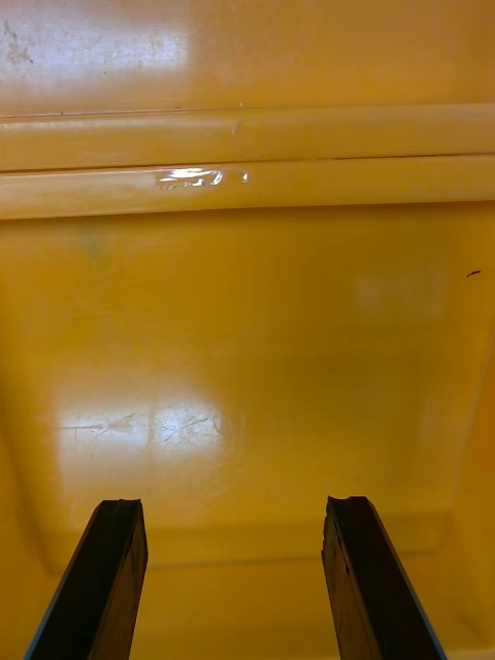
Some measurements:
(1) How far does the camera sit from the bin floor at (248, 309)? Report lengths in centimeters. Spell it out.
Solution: twenty-two centimetres
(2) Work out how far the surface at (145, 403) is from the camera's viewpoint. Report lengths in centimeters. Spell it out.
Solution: twenty-five centimetres
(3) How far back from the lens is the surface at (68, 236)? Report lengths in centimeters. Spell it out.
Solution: twenty centimetres
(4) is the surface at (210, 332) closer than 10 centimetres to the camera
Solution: nope
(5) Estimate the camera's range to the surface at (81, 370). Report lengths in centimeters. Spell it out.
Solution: twenty-four centimetres
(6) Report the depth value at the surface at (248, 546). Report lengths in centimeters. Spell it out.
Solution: thirty centimetres
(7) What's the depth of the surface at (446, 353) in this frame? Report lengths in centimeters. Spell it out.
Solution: twenty-four centimetres
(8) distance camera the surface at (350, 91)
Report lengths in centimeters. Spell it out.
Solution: eighteen centimetres
